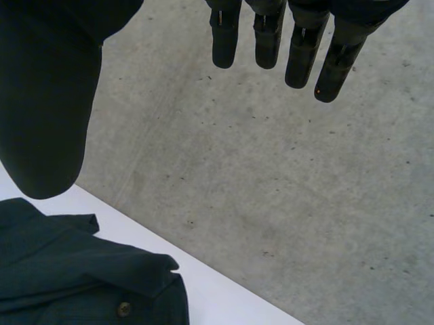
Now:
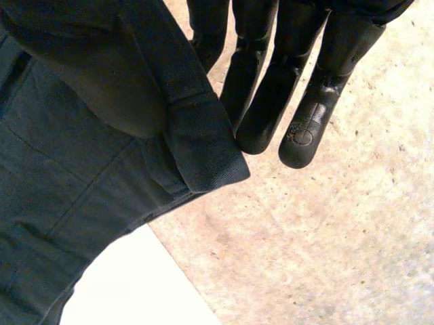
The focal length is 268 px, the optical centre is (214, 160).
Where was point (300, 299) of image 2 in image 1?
[376, 261]
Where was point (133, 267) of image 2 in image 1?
[191, 299]
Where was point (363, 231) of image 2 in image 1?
[407, 162]
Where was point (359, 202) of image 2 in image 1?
[388, 134]
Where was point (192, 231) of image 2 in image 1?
[234, 239]
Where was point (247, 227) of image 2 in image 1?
[288, 210]
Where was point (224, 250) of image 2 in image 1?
[275, 244]
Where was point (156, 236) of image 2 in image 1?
[200, 261]
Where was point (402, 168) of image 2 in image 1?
[415, 82]
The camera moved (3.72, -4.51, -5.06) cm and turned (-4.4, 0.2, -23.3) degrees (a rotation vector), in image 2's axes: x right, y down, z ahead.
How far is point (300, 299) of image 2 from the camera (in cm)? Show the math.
Same point in image 1: (376, 261)
Lens distortion: small
With the camera's turn undone = (376, 261) rotated by (4.4, -0.2, 23.3) degrees = (322, 292)
Parallax in x = 322 - 300 = 22 px
Pixels from centre = 322 - 214 = 108 px
Depth = (focal length * move right - pixels from centre * move ahead) / parallax = (268 * 3.72 - 108 * (-5.06)) / 22 = (996.96 - (-546.48)) / 22 = 1543.44 / 22 = 70.2 cm
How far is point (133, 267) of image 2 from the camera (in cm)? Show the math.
Same point in image 1: (191, 299)
Lens distortion: small
With the camera's turn undone = (191, 299) rotated by (4.4, -0.2, 23.3) degrees = (144, 255)
Parallax in y = 255 - 267 = -12 px
Pixels from centre = 255 - 160 = 95 px
Depth = (focal length * move down - pixels from centre * move ahead) / parallax = (268 * (-4.51) - 95 * (-5.06)) / (-12) = (-1208.68 - (-480.7)) / (-12) = -727.98 / (-12) = 60.7 cm
